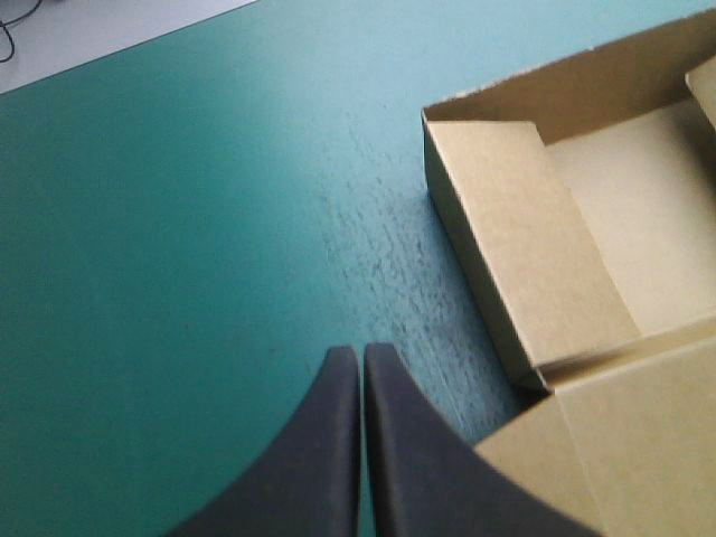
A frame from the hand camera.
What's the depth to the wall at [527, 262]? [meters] 0.350 meters
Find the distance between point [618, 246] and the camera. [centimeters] 43.6 centimeters
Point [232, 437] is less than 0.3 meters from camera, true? No
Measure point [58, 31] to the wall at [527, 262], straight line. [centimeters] 62.9 centimeters
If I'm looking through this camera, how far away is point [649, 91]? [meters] 0.439 meters
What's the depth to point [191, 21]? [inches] 25.2 inches
